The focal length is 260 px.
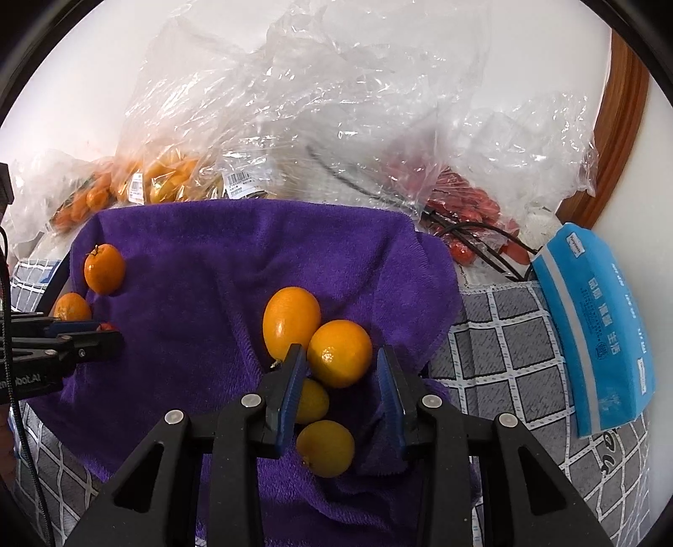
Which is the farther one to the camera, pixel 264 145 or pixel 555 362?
pixel 264 145

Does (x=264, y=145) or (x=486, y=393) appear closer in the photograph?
(x=486, y=393)

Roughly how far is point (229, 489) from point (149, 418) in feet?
0.39

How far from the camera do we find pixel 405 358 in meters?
0.12

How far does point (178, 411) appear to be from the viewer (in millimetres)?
64

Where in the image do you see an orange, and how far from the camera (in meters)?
(340, 352), 0.117 meters

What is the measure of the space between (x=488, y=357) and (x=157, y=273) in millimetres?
256

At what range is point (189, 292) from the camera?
163 millimetres

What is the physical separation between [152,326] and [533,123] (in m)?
0.40

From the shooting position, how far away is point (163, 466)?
0.04 meters

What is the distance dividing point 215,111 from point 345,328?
250mm

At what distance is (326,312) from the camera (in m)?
0.16

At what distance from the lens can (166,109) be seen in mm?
186

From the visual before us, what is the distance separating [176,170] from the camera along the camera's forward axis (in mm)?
224

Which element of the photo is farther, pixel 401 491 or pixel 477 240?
pixel 477 240

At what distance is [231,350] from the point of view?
140mm

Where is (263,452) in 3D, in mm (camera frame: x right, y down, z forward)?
(-24, 49, 63)

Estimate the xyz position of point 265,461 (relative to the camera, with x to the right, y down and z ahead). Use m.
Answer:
(-0.039, 0.088, 0.105)
